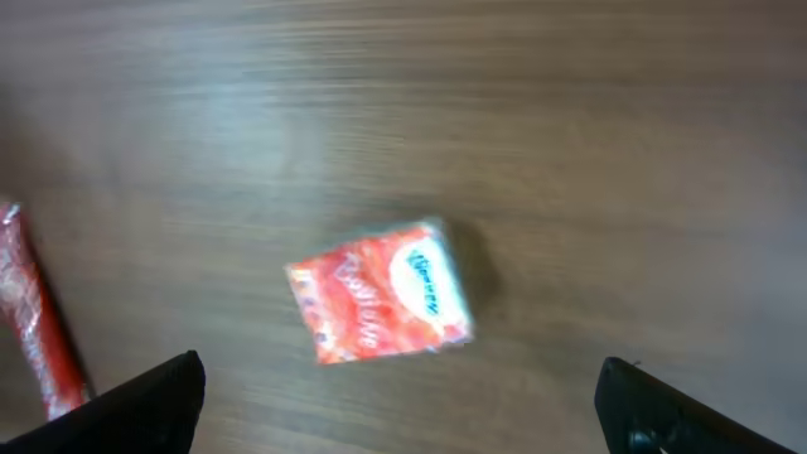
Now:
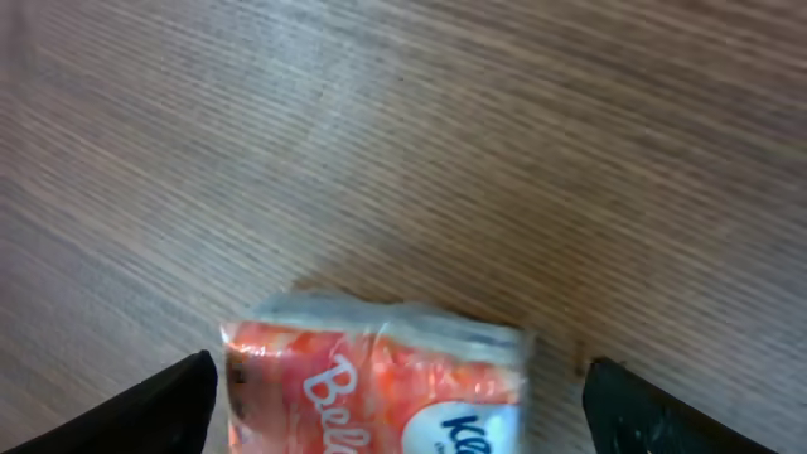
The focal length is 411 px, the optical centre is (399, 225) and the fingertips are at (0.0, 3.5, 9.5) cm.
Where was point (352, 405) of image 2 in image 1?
[360, 275]
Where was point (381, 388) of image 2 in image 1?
[371, 260]
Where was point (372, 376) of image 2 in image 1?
[365, 256]
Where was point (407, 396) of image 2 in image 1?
[384, 257]
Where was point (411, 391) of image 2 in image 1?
[385, 254]
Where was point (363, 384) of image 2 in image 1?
[362, 262]
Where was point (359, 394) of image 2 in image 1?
[362, 268]
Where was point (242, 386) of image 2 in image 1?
[305, 289]
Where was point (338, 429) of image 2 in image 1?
[357, 290]
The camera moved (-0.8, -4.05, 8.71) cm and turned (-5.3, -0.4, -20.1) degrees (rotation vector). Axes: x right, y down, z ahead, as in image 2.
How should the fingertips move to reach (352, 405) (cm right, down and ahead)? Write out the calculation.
Match in image 1: (360, 275)
Lens distortion: small
With the camera's turn undone = (360, 275) rotated by (5.3, 0.4, 20.1) degrees = (355, 222)
Shift in y = 222 - 405 = -183 px
Pixels from centre = 222 - 225 = -3 px
Depth = (focal length * move down - pixels from centre * move ahead) / shift = (411 * (-4.05) - (-3) * 8.71) / (-183) = (-1664.55 - (-26.13)) / (-183) = -1638.42 / (-183) = 9.0 cm
Right of the camera = (x - centre x) * depth / focal length = (352 - 399) * 9.0 / 411 = -1.0 cm
Down from the camera = (y - centre y) * depth / focal length = (405 - 225) * 9.0 / 411 = 3.9 cm
From the fingertips = (right, down, depth) - fingertips = (-1.0, 3.9, 9.0) - (0.0, 3.5, 9.5) = (-1.0, 0.4, -0.5) cm
Would the fingertips close on that exact spot? yes
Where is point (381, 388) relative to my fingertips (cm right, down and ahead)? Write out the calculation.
Match in image 1: (371, 260)
Lens distortion: small
With the camera's turn undone = (371, 260) rotated by (5.3, 0.4, 20.1) degrees = (370, 211)
Shift in y = 211 - 388 = -177 px
Pixels from centre = 211 - 225 = -14 px
Depth = (focal length * move down - pixels from centre * move ahead) / shift = (411 * (-4.05) - (-14) * 8.71) / (-177) = (-1664.55 - (-121.94)) / (-177) = -1542.61 / (-177) = 8.7 cm
Right of the camera = (x - centre x) * depth / focal length = (381 - 399) * 8.7 / 411 = -0.4 cm
Down from the camera = (y - centre y) * depth / focal length = (388 - 225) * 8.7 / 411 = 3.5 cm
From the fingertips = (right, down, depth) - fingertips = (-0.4, 3.5, 8.7) - (0.0, 3.5, 9.5) = (-0.4, 0.0, -0.8) cm
Would the fingertips close on that exact spot? yes
